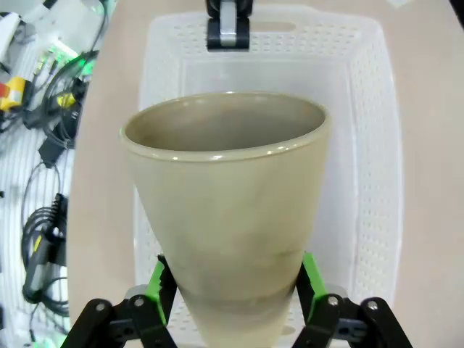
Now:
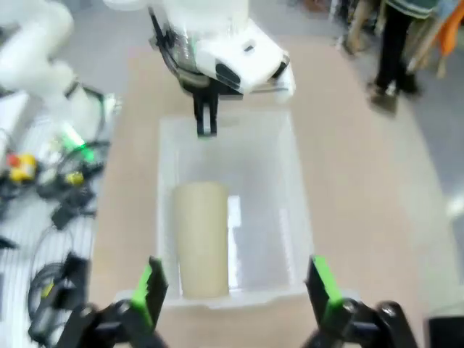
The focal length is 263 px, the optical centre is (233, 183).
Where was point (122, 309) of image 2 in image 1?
on the gripper
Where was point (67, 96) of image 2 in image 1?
[48, 5]
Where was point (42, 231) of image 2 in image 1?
[31, 169]
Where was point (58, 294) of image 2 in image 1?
[48, 249]
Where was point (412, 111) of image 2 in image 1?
out of view
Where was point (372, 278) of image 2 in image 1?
[437, 296]
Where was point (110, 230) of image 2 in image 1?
[88, 186]
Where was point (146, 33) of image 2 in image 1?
out of view
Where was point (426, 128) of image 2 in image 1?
out of view
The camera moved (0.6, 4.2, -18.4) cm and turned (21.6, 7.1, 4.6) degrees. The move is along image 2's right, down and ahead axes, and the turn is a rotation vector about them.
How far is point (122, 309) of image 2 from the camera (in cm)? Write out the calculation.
Same point in image 1: it moves with the camera, so can't triangulate
Depth: about 9.7 cm
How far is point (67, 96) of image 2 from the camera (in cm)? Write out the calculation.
Same point in image 1: (48, 5)
Lens distortion: too large to triangulate
Depth: about 54.8 cm
